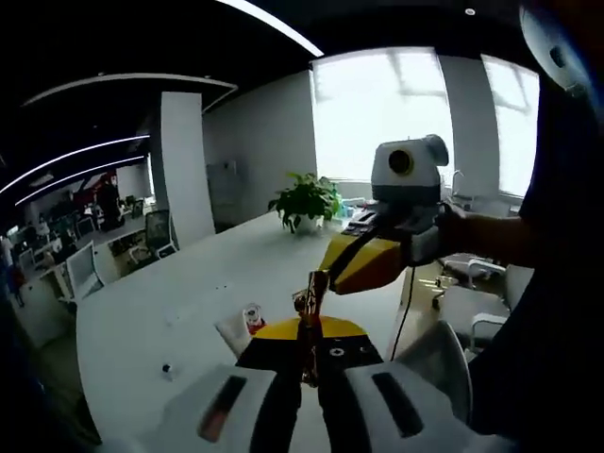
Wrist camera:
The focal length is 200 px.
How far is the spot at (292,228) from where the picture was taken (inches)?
Roughly 44.7 inches.

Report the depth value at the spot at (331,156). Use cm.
255.1 centimetres from the camera.

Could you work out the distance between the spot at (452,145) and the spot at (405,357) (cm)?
About 240.8 centimetres apart.

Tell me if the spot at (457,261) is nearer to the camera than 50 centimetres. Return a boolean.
false

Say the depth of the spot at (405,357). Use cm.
The depth is 28.4 centimetres.

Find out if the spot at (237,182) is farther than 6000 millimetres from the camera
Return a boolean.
false

